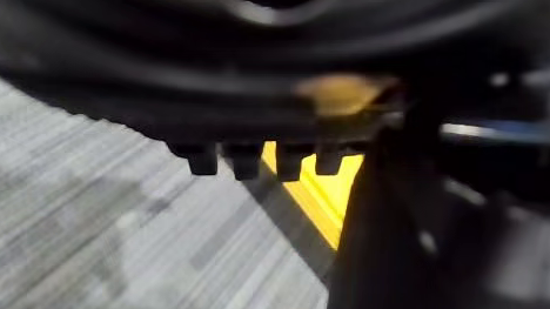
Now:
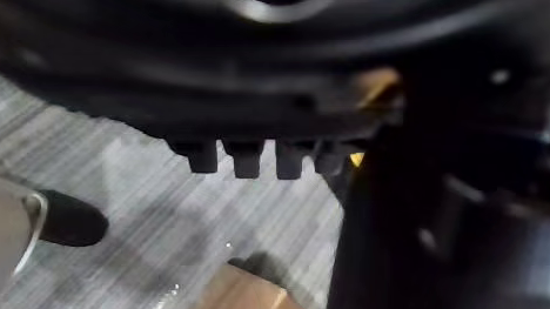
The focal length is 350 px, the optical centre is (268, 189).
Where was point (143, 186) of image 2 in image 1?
out of view
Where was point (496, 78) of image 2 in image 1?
on the gripper
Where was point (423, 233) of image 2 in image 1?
on the gripper
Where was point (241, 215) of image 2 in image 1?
out of view
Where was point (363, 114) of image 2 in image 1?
on the gripper
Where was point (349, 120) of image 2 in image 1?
on the gripper
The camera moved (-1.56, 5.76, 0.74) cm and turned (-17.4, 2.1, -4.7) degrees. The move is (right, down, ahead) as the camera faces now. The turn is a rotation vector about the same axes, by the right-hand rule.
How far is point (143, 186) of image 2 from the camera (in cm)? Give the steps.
Match in image 1: out of view, so can't triangulate
Depth ≈ 61.9 cm
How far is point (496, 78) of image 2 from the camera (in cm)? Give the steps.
Match in image 1: it moves with the camera, so can't triangulate
Depth ≈ 5.0 cm
